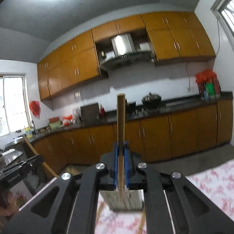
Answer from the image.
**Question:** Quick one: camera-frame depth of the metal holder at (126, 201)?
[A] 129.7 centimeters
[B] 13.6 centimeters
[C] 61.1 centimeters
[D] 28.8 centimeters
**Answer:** D

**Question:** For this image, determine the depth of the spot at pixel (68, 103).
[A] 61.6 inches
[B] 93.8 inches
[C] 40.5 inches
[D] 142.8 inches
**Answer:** B

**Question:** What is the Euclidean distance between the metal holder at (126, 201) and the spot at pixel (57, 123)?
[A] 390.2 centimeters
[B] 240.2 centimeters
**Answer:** B

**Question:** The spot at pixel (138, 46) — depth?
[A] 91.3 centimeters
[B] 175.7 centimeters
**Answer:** B

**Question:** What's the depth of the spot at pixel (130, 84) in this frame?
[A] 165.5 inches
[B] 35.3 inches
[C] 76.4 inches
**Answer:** C

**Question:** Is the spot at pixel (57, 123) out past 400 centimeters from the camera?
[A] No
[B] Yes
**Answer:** A

